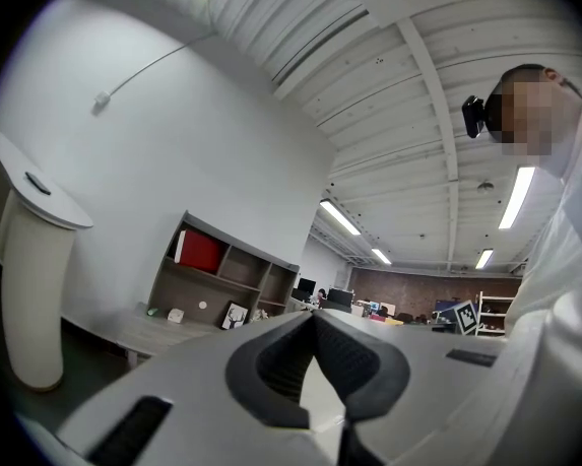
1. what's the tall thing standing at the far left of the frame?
It's a white cylindrical pedestal with a flat top.
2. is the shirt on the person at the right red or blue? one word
White
3. From the camera, how far is pixel <445, 270>? Answer in meters.
3.1
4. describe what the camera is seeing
A wide-angle view across a tabletop in a large room, with a black gripper in front, a shelving unit against the wall, ceiling lights overhead and a person at the right edge.
5. So how far is pixel <262, 144> from the point at <201, 252>? Answer in meters.
0.9
